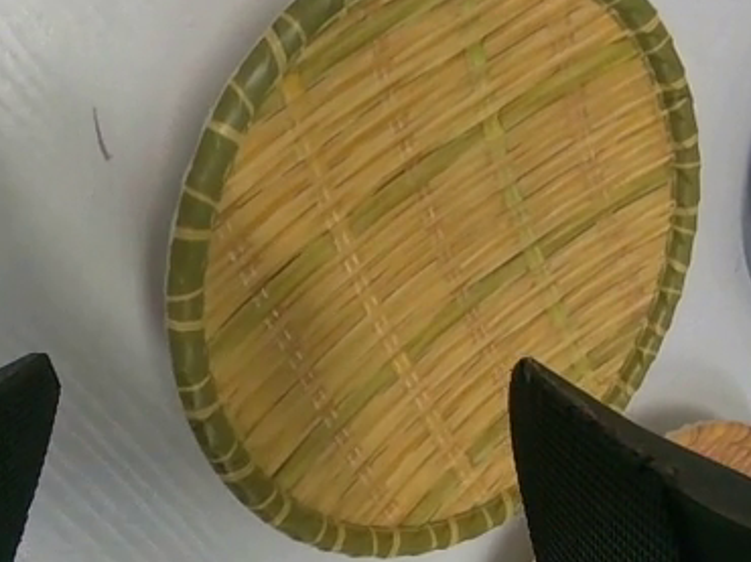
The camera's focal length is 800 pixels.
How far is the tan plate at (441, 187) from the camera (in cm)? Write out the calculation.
Real span ≈ 17.4 cm
Edge pixels: (206, 450), (655, 10)
Span in the image = √((655 - 206)² + (450 - 10)²) = 629 px
Distance = focal length × real span / span in the image = 800 × 17.4 / 629 = 22.1 cm
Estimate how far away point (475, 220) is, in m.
0.232
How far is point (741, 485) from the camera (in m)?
0.088
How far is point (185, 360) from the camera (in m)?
0.185
